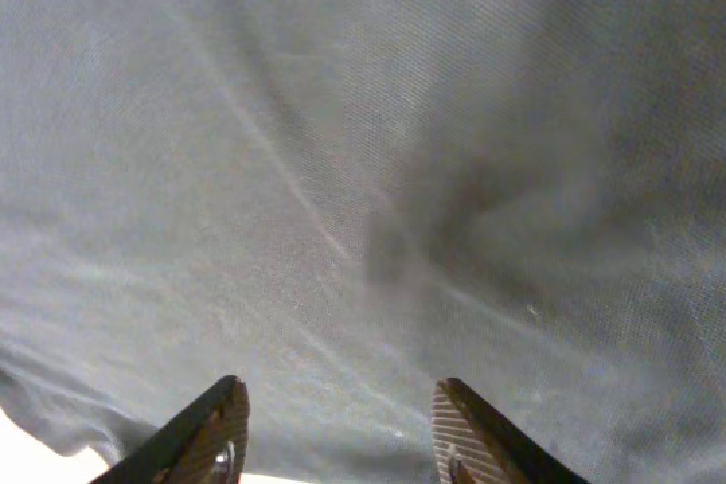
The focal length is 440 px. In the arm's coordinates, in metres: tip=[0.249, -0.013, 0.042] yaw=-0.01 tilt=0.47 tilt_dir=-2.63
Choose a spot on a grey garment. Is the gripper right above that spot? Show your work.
Grey garment: at (344, 200)
Where the gripper would land: (409, 258)
Error right in the picture ≈ -0.022 m
Error up in the picture ≈ 0.016 m
Picture right, in the arm's axes = (cos(yaw), sin(yaw)) = (cos(-0.01), sin(-0.01)) = (1.000, -0.010)
Picture up, in the arm's axes = (-sin(yaw), cos(yaw)) = (0.010, 1.000)
Move = error right × picture right + error up × picture up = -0.022 × (1.000, -0.010) + 0.016 × (0.010, 1.000) = (-0.022, 0.016) m
Goal = tip + move = (0.249, -0.013) + (-0.022, 0.016) = (0.227, 0.003) m
Length of the move = √((-0.022)² + 0.016²) = 0.027 m
Lined up (within 0.02 m)? 0.027 ≥ 0.02, so no
